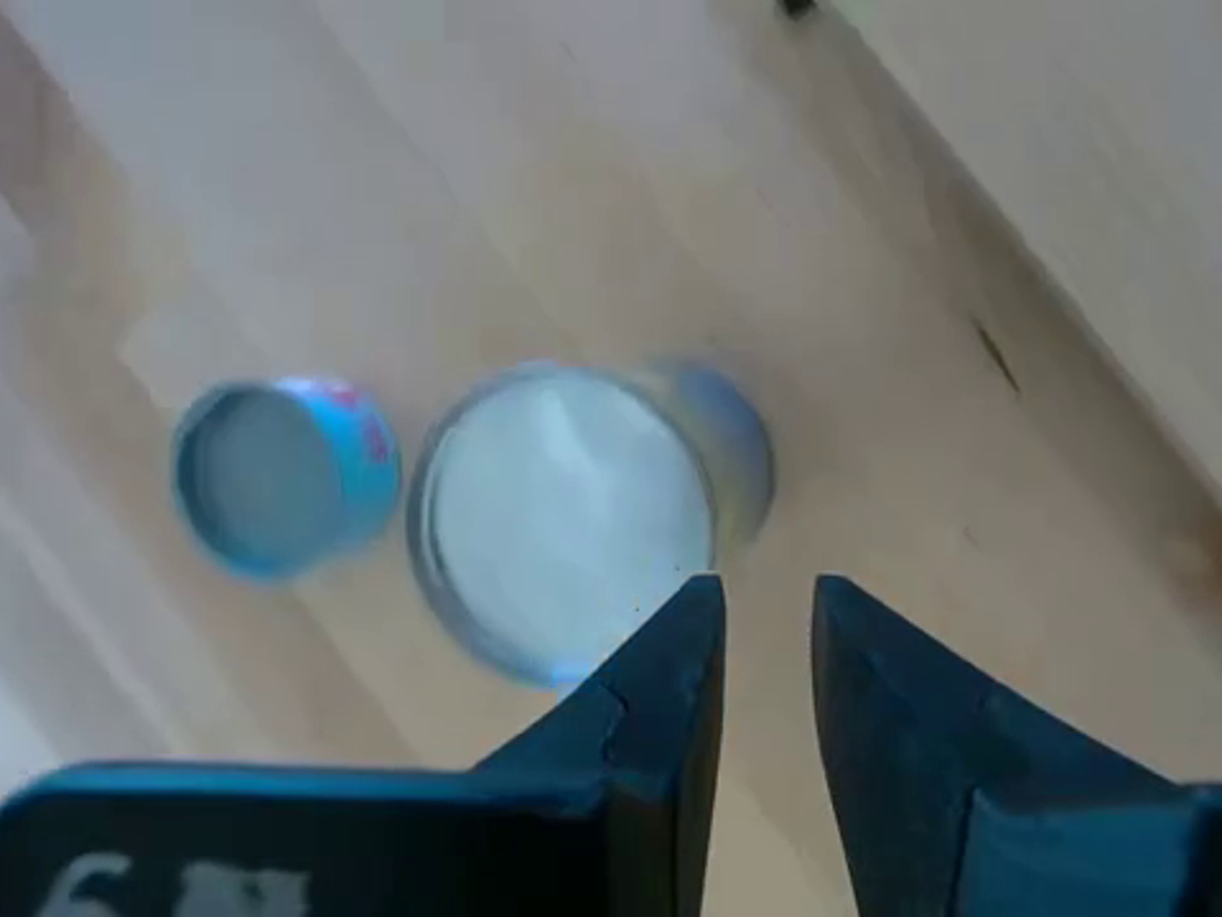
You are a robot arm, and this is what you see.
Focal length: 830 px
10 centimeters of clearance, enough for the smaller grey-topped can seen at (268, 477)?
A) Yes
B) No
A
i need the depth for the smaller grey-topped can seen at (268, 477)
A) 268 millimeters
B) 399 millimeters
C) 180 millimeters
A
